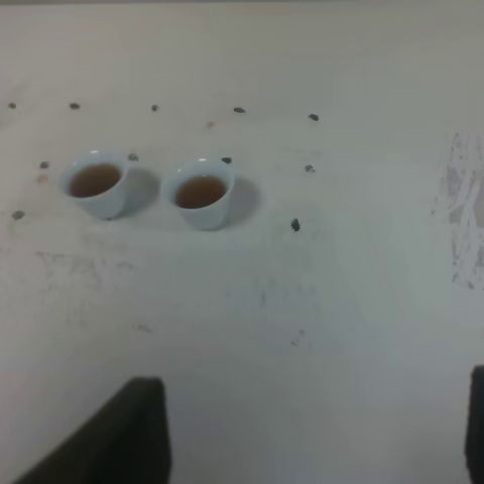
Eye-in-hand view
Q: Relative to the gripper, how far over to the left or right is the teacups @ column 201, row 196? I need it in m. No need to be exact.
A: 0.06 m to the left to line up with the teacups @ column 201, row 196.
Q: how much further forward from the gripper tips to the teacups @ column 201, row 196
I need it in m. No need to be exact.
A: 0.36 m ahead.
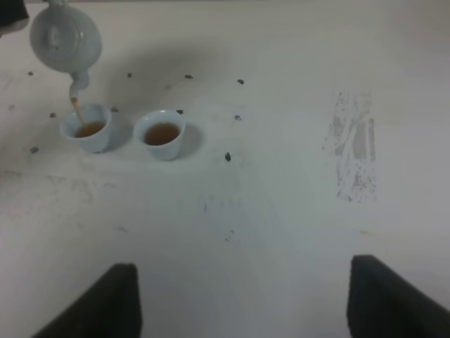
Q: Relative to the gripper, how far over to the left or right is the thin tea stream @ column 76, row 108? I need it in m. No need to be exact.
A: 0.16 m to the left to line up with the thin tea stream @ column 76, row 108.
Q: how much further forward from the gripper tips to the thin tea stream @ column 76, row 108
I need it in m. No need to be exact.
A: 0.38 m ahead.
